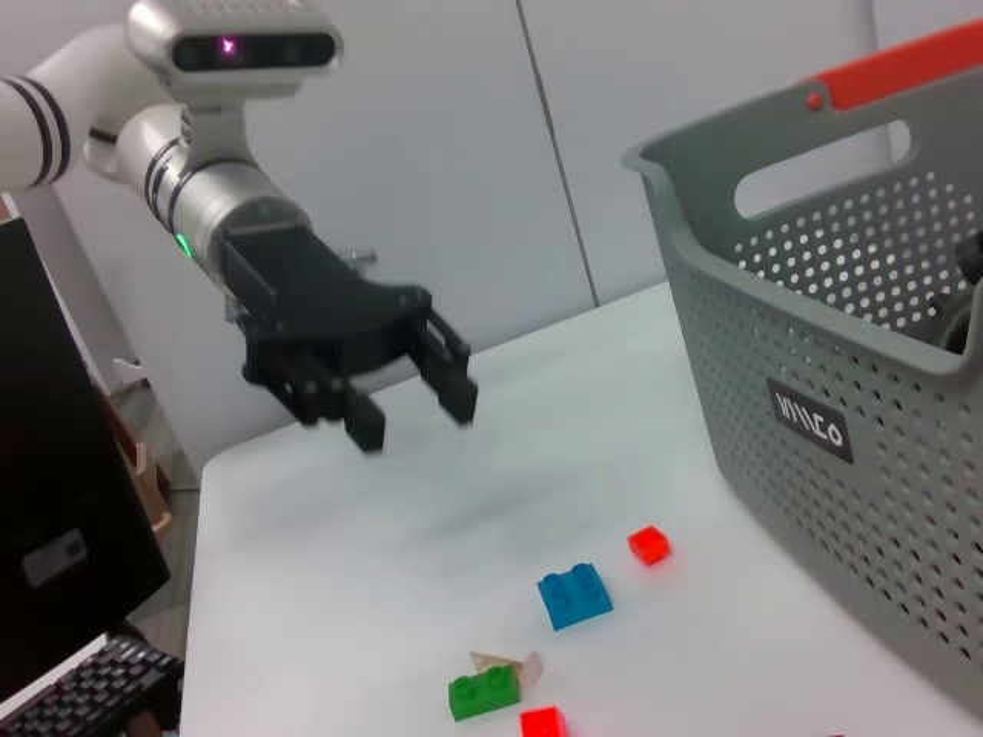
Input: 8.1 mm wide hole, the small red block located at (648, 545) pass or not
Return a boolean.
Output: false
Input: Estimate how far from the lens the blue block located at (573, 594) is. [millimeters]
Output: I'd say 477 mm.
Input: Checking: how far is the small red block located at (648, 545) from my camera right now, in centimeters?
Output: Approximately 49.0 cm.
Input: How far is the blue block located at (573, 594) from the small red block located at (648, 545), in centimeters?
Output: Just about 4.8 cm.
